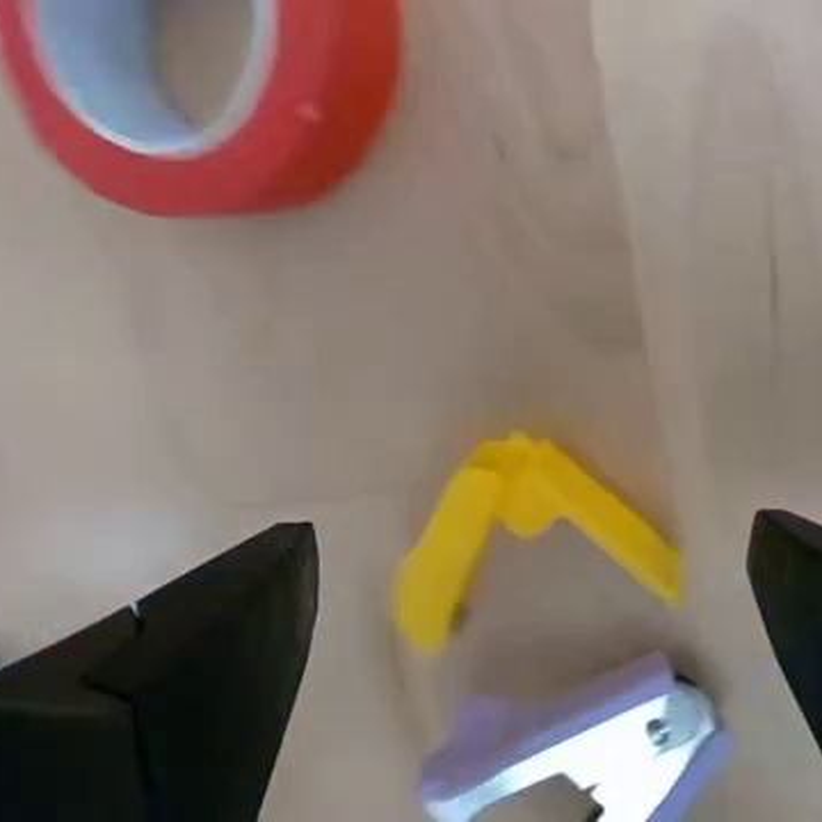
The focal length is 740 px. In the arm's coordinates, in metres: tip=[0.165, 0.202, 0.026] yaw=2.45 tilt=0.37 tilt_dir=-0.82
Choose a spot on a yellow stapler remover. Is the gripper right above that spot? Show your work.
Yellow stapler remover: at (526, 530)
Spot straight below the gripper: (556, 505)
Gap right in the image ≈ -0.005 m
Gap up in the image ≈ -0.005 m
Image right, in the arm's axes = (cos(yaw), sin(yaw)) = (cos(2.45), sin(2.45)) = (-0.770, 0.638)
Image up, in the arm's axes = (-sin(yaw), cos(yaw)) = (-0.638, -0.770)
Move = gap right · image right + gap up · image up = -0.005 · (-0.770, 0.638) + (-0.005) · (-0.638, -0.770) = (0.007, 0.001) m
Target = tip + move = (0.165, 0.202) + (0.007, 0.001) = (0.172, 0.203) m
Distance to move = √(0.007² + 0.001²) = 0.007 m
Lined up (within 0.02 m)? 0.007 < 0.02, so yes
